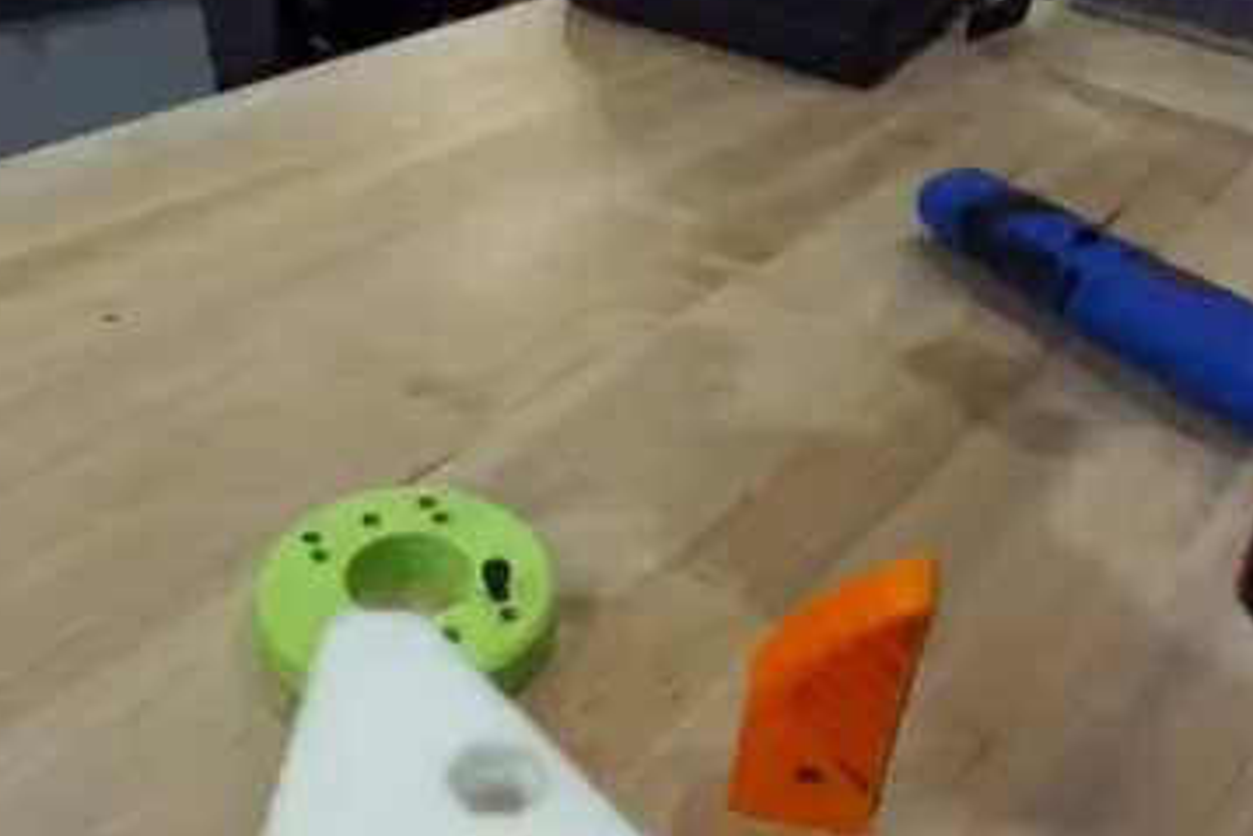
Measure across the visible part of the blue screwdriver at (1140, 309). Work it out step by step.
Real size ≈ 4.4 cm
Opposite edges: (1118, 355), (1165, 261)
Apparent size = sqrt((1165 - 1118)^2 + (355 - 261)^2) = 105 px
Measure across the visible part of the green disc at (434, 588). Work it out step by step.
Real size ≈ 8.7 cm
Opposite edges: (256, 592), (554, 587)
Apparent size = sqrt((554 - 256)^2 + (592 - 587)^2) = 298 px
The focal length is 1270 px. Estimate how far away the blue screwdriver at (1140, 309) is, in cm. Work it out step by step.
Depth = focal length * real size / apparent size = 1270 * 4.4 / 105 = 53.2 cm
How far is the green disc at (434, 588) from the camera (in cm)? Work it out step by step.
Depth = focal length * real size / apparent size = 1270 * 8.7 / 298 = 37.1 cm
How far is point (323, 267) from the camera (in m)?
0.56
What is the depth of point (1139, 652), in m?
0.41
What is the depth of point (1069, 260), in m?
0.56
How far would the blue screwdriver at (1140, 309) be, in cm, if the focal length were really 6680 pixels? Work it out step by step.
Depth = focal length * real size / apparent size = 6680 * 4.4 / 105 = 279.9 cm
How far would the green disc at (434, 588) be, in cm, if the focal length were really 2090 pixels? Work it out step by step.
Depth = focal length * real size / apparent size = 2090 * 8.7 / 298 = 61.0 cm
